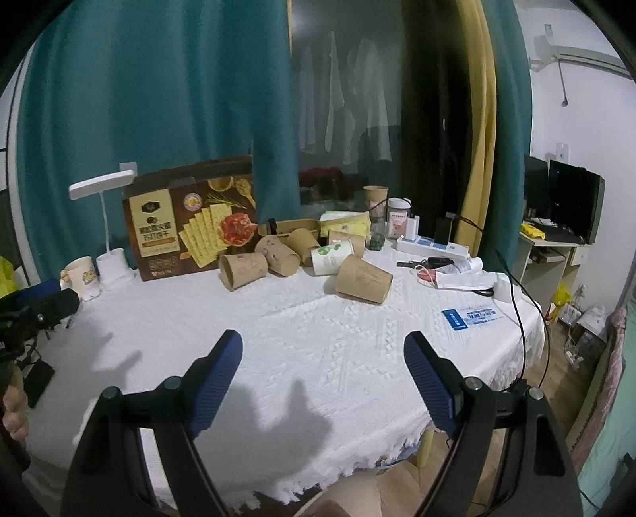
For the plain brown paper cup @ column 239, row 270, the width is 6.4 cm.
